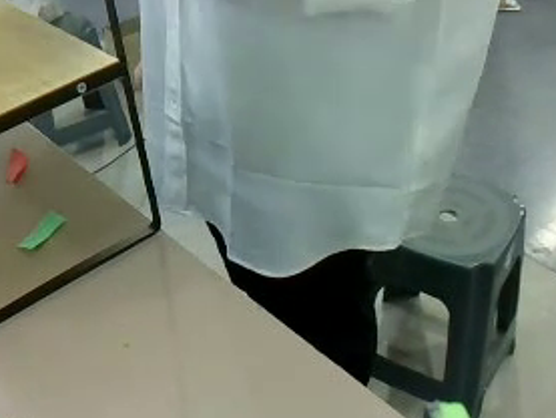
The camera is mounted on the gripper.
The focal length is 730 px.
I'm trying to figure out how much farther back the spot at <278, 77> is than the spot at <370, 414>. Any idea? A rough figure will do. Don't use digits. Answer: Twenty-one centimetres.
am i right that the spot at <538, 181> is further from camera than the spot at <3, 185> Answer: Yes.
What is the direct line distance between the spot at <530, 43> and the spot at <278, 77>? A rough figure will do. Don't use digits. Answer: Two hundred forty-two centimetres.
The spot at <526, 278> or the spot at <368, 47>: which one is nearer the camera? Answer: The spot at <368, 47>.
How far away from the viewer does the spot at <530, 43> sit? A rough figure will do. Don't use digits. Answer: Two hundred seventy-eight centimetres.
